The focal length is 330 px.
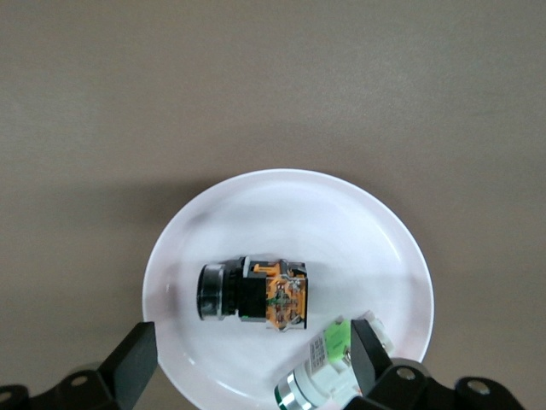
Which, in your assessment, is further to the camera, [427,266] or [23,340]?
[23,340]

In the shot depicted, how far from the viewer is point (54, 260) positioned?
0.231 meters

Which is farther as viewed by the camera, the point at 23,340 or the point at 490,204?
the point at 23,340

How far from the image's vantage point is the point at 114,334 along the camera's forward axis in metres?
0.239

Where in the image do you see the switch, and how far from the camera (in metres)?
[254,295], 0.194 metres

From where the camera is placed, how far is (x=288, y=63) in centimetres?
20.0

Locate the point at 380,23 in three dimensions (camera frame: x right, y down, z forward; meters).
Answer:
(0.062, -0.108, 0.193)

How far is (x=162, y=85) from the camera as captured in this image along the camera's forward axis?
8.13 inches

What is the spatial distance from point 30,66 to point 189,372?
0.747ft

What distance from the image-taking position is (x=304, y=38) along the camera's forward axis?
0.645 ft

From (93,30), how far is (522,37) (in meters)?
0.257

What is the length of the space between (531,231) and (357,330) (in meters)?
0.154

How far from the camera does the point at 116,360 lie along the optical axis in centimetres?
11.6

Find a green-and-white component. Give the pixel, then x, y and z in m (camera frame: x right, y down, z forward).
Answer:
(326, 370), at (0.030, 0.097, 0.194)

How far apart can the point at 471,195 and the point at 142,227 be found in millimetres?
216

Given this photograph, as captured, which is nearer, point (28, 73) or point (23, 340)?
point (28, 73)

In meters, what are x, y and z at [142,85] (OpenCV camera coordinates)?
(-0.084, -0.076, 0.207)

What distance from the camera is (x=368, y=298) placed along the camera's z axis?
219 millimetres

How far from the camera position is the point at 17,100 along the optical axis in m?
0.213
